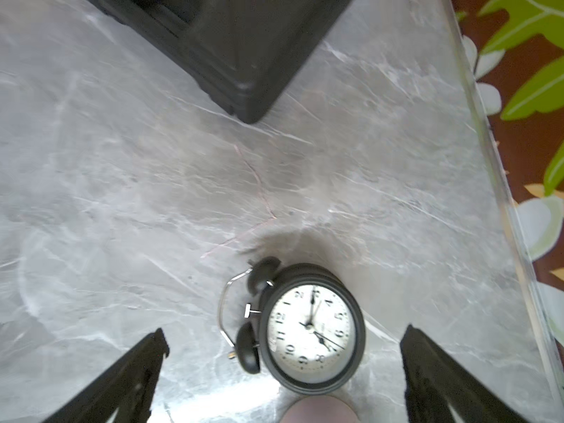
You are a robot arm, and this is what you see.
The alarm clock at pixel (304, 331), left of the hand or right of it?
Right, judging by the image.
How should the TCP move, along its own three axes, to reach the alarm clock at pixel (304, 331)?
It's 2.0 cm to the right, 7.7 cm down and 6.7 cm forward in the gripper's frame.
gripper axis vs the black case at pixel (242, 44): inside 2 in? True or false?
false
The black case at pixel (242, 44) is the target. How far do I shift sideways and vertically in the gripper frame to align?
The in-plane displacement from the gripper axis to the black case at pixel (242, 44) amounts to 2.8 cm to the left and 11.2 cm up.
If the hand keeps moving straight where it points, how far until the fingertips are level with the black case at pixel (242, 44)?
Roughly 14.8 cm.
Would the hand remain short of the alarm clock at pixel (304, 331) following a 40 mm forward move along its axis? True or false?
true
